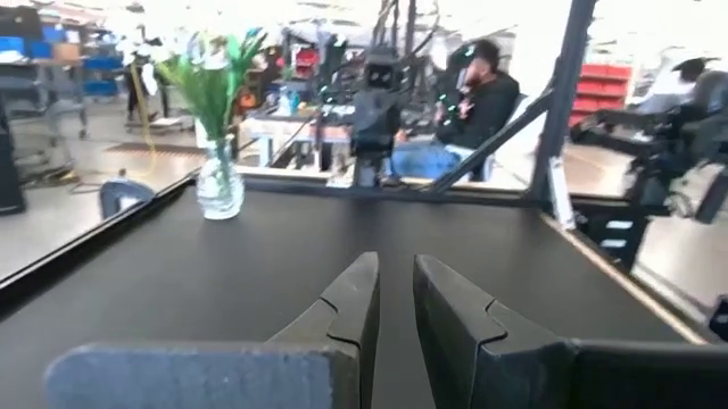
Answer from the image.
Q1. Is it the case that pixel (257, 115) is closer to the camera than pixel (231, 219)? Return a boolean.
A1. false

Q2. Is it the case that pixel (309, 251) is closer to the camera than pixel (74, 132)? Return a boolean.
A2. true

Q3. Is it the case that pixel (258, 21) is closer to the camera than pixel (19, 273)? Return a boolean.
A3. false

Q4. I need the actual distance from pixel (257, 115) to pixel (231, 219), not the on-screen one. Answer in mm. Use a full sentence.
A4. In the real scene, pixel (257, 115) and pixel (231, 219) are separated by 1448 mm, point to point.

Q5. I'm wondering how far pixel (74, 132) is from pixel (353, 180). Answer in mm. Tell me briefly.
A5. Straight-line distance, pixel (353, 180) to pixel (74, 132): 4964 mm.

Q6. How far off is pixel (353, 180) from whoever took this picture? Answer in mm. Use a full sentence.
A6. The estimated depth of pixel (353, 180) from the camera is 782 mm.

